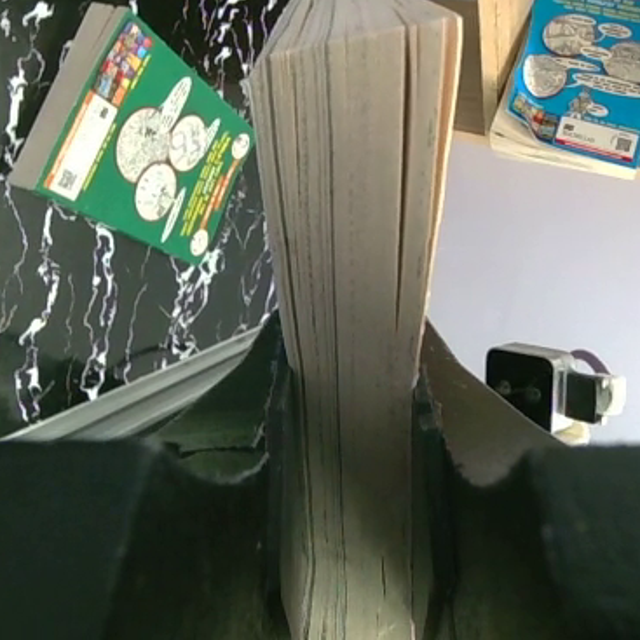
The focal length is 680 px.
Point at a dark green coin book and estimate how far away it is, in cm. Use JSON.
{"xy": [136, 147], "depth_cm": 48.1}
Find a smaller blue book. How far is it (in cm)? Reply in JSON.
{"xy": [586, 81], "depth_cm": 60.6}
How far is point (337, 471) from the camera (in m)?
0.102
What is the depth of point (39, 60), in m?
0.418
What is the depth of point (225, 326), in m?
0.700
